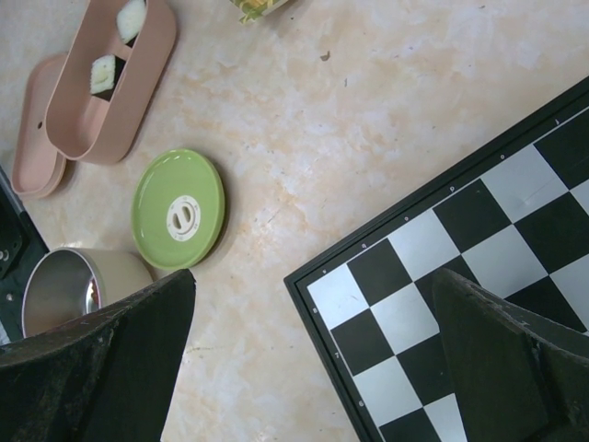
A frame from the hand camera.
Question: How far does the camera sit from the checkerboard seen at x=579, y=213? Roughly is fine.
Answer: 214 millimetres

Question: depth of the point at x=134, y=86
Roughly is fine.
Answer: 415 millimetres

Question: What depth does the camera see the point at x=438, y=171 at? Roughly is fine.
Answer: 278 millimetres

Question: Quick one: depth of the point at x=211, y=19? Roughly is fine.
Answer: 406 millimetres

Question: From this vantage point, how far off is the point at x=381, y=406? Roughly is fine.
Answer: 261 millimetres

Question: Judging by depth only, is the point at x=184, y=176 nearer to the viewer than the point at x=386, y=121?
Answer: no

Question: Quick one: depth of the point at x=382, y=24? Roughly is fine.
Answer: 311 millimetres

